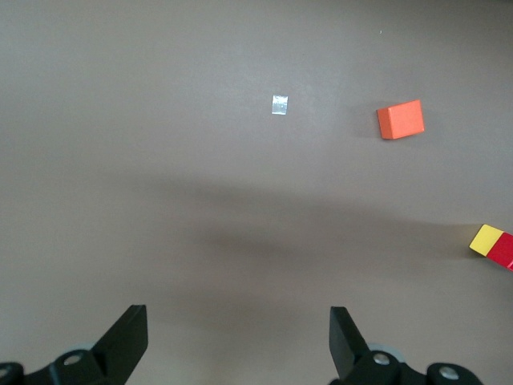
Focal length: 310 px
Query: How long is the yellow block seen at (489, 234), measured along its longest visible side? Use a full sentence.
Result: In real life, the yellow block seen at (489, 234) is about 47 mm long.
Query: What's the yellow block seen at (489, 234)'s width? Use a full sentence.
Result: Edge to edge, the yellow block seen at (489, 234) spans 33 mm.
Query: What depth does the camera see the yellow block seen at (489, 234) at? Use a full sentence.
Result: The yellow block seen at (489, 234) appears at a camera distance of 527 mm.
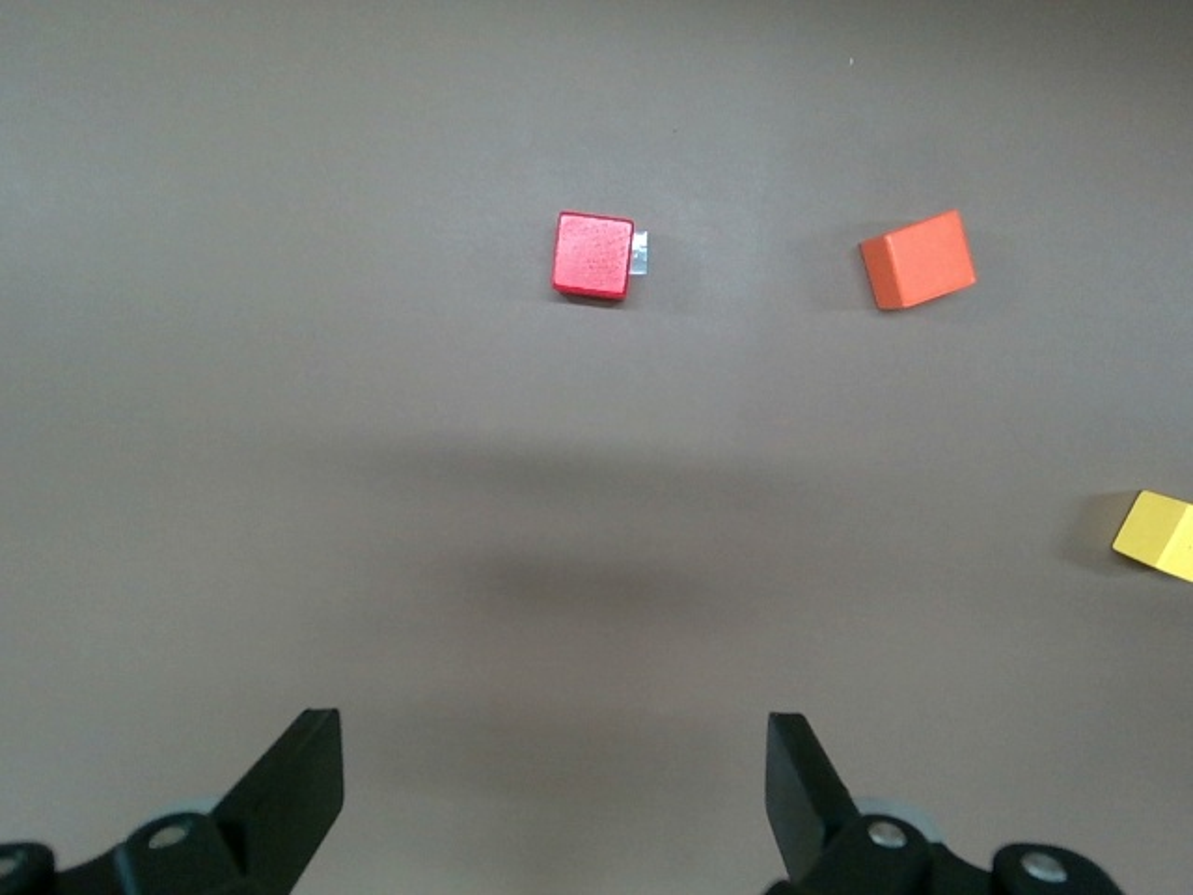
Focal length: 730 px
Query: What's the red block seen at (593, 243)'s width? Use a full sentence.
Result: Edge to edge, the red block seen at (593, 243) spans 48 mm.
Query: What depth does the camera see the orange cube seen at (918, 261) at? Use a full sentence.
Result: The orange cube seen at (918, 261) appears at a camera distance of 465 mm.
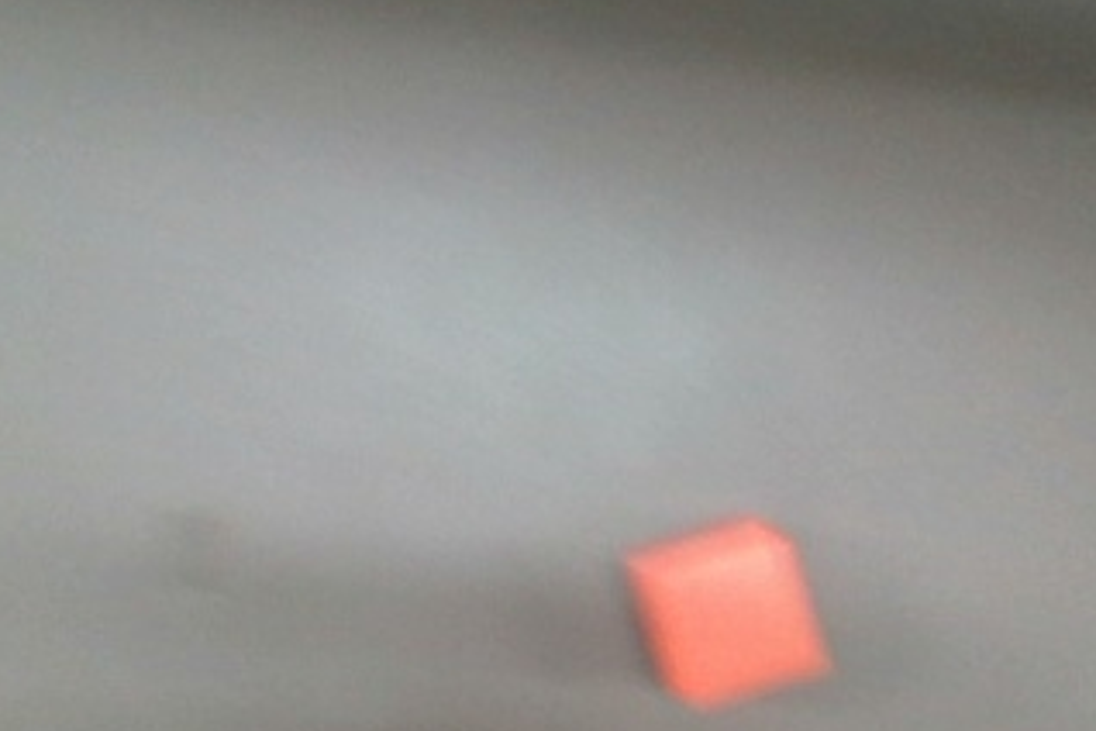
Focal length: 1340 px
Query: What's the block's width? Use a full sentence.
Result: Edge to edge, the block spans 58 mm.
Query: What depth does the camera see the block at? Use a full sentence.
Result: The block appears at a camera distance of 455 mm.
